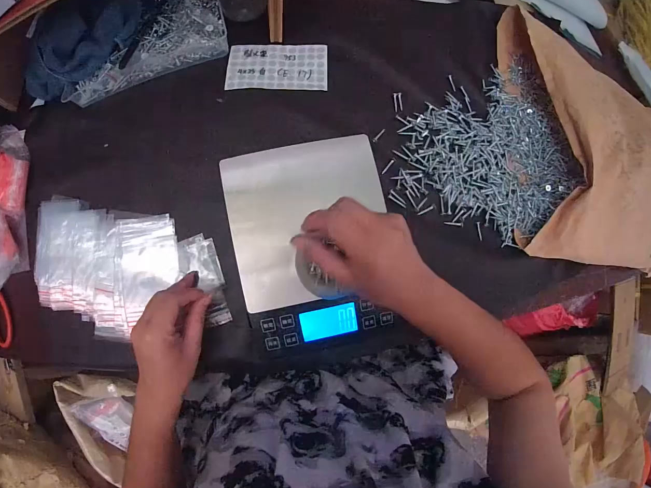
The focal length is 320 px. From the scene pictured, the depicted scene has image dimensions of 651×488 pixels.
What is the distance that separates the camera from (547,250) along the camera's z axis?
349 millimetres

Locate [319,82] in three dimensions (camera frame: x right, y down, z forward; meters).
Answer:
(-0.004, -0.200, 0.360)

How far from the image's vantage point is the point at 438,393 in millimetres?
354

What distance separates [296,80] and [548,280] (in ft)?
1.486

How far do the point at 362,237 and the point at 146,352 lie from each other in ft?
0.678

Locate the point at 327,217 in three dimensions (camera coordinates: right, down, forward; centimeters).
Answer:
(0.1, -2.0, 24.6)

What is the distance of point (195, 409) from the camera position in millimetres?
381

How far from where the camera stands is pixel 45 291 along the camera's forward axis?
0.285 meters

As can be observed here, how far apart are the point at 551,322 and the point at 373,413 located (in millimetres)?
524

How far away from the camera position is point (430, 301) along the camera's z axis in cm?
26.7

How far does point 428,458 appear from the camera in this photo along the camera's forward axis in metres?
0.232

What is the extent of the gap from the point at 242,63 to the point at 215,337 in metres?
0.339

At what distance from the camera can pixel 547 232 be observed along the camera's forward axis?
342 millimetres

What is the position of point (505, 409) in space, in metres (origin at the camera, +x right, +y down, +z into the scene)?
(0.198, 0.175, 0.270)

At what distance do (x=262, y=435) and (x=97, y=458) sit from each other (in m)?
0.398

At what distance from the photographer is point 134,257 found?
0.318m

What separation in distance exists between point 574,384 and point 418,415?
0.551 metres

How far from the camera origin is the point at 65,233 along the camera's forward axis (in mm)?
302
